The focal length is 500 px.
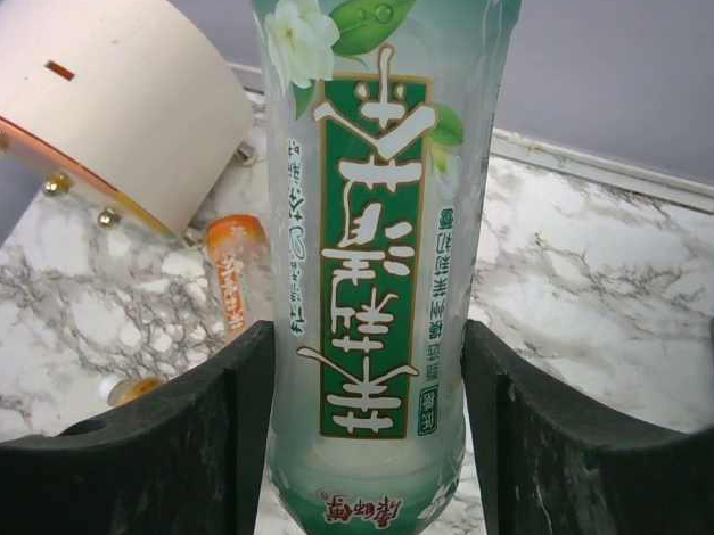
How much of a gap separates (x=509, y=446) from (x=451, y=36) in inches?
3.02

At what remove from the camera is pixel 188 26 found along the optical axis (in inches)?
18.07

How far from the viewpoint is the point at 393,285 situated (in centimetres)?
10.8

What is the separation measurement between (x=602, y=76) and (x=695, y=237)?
0.638 feet

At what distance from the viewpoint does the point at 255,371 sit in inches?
4.77

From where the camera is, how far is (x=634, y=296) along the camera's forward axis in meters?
0.479

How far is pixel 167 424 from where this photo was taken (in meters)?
0.077

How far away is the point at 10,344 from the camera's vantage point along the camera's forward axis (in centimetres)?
62.7

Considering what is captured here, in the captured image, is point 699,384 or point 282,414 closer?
point 282,414

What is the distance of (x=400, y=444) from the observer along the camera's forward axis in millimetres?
122

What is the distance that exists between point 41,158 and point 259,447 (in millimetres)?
415

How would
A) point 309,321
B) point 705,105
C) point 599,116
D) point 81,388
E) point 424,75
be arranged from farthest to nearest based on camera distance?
point 81,388 → point 599,116 → point 705,105 → point 309,321 → point 424,75

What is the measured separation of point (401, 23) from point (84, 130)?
1.327 feet

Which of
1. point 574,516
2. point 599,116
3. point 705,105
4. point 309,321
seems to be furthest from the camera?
point 599,116

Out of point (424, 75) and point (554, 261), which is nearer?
point (424, 75)

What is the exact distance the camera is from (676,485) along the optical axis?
0.042 meters

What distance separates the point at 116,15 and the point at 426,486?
1.525 ft

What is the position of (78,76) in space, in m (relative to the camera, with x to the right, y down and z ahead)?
(-0.227, -0.156, 0.417)

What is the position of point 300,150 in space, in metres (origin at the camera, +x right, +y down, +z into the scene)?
(-0.011, -0.024, 0.102)

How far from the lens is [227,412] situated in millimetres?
101

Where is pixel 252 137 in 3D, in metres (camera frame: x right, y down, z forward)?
(-0.136, -0.171, 0.657)

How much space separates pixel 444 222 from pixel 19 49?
461 mm

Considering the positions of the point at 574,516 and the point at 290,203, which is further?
the point at 290,203
